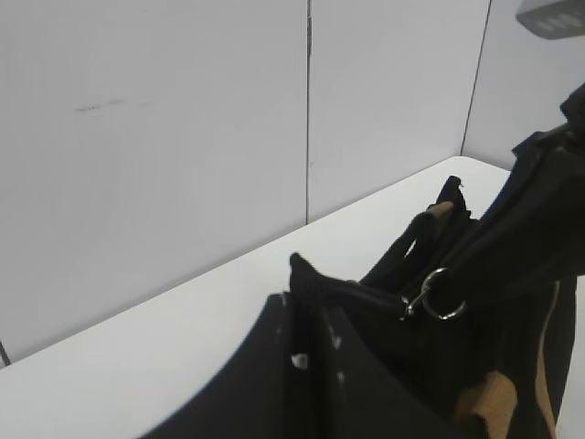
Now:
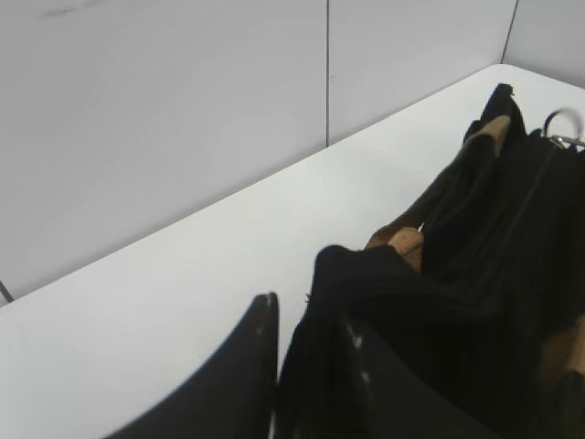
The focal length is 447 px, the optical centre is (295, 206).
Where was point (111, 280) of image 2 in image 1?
[107, 343]
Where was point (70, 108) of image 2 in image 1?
[89, 186]
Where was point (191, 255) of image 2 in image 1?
[183, 320]
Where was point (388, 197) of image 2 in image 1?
[362, 267]
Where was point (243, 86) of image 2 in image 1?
[236, 169]
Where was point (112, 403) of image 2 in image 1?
out of view
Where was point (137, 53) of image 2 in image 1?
[149, 142]
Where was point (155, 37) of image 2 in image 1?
[165, 130]
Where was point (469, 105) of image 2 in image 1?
[433, 189]
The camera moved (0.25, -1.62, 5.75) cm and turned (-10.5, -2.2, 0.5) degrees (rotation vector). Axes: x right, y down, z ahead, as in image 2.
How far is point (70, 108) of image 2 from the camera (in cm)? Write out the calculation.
In image 1: (89, 186)
Lens distortion: small
Corrected for the turn = (89, 186) rotated by (10.5, 2.2, -0.5) degrees = (104, 105)
Disparity in x = 104 − 70 = 34 px
Pixels from centre = 104 − 295 = -191 px
Depth = (focal length × move right − pixels from centre × move ahead) / disparity = (447 × 0.25 − (-191) × 5.75) / 34 = (111.75 − (-1098.25)) / 34 = 1210 / 34 = 35.6 cm
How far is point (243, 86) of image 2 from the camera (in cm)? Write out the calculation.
In image 1: (236, 169)
Lens distortion: small
Corrected for the turn = (236, 169) rotated by (10.5, 2.2, -0.5) degrees = (251, 85)
Disparity in x = 251 − 243 = 8 px, too small to triangulate
Depth by eye ≈ 45.4 cm
